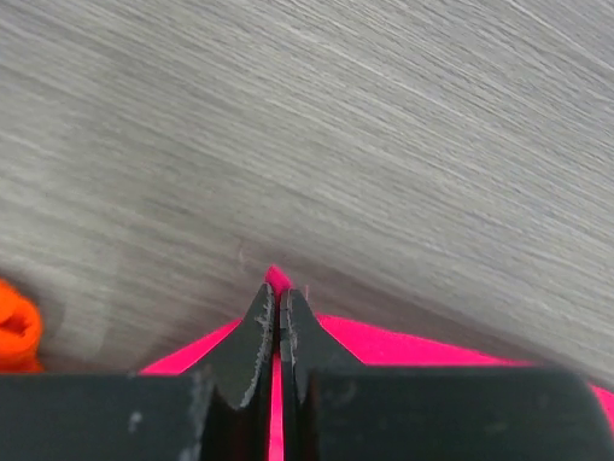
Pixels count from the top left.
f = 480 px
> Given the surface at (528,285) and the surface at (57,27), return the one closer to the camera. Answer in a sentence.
The surface at (57,27) is closest.
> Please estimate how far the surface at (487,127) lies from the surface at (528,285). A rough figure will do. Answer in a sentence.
It's about 4 inches.
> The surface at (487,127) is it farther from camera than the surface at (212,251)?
Yes.
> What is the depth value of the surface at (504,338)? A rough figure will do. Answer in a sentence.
It's roughly 11 inches from the lens.
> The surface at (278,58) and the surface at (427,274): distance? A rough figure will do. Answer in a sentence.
It's about 5 inches.
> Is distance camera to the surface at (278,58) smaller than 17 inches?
Yes.
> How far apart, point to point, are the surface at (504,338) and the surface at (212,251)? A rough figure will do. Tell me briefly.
Estimated: 7 inches.
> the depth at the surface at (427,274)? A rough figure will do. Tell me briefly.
About 10 inches from the camera.
